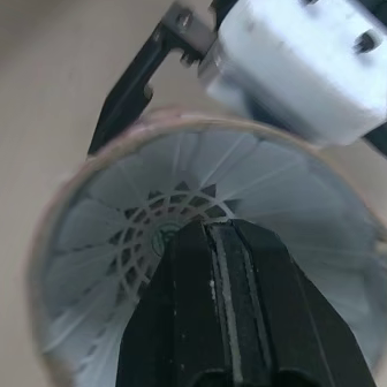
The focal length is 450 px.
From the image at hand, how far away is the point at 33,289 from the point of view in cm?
8.1

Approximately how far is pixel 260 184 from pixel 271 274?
0.025 metres

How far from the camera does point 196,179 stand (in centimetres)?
9.7

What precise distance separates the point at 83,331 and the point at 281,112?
75 mm

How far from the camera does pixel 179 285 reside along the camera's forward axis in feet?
0.226

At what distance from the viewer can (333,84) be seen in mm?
112

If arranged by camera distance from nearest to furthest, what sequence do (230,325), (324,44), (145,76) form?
(230,325)
(324,44)
(145,76)

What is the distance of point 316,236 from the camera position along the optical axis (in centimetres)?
9.6

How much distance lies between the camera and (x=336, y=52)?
116 mm

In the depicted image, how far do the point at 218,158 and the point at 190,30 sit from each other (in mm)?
90

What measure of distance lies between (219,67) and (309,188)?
0.164 ft

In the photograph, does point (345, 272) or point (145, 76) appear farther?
point (145, 76)

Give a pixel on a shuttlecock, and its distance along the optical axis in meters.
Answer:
[128,216], 0.098 meters

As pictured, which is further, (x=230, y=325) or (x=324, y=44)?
(x=324, y=44)

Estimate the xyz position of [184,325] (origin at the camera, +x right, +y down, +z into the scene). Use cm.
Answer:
(-0.1, 1.8, 6.1)

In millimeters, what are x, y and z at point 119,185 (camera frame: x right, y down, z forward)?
(-15, -1, 90)

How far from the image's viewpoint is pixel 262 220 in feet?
0.339

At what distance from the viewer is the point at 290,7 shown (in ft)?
0.375
